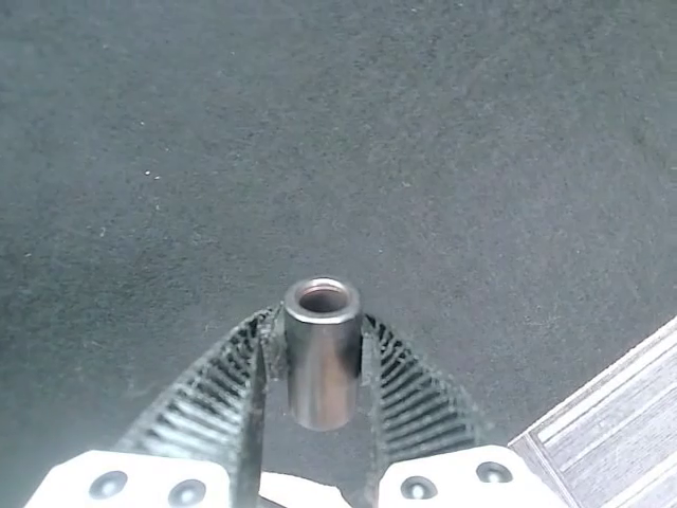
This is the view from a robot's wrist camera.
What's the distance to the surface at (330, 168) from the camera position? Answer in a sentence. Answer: The photo places the surface at (330, 168) at a depth of 20.8 cm.
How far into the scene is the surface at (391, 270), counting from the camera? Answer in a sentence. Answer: The camera sees the surface at (391, 270) at a depth of 21.7 cm.
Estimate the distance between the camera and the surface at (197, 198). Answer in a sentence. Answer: Seen from the camera, the surface at (197, 198) lies at a depth of 20.3 cm.
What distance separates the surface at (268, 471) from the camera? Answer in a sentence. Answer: Along the camera's viewing axis, the surface at (268, 471) is 22.0 cm out.
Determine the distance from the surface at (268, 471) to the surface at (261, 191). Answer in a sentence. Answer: The vector from the surface at (268, 471) to the surface at (261, 191) has a length of 12.7 cm.
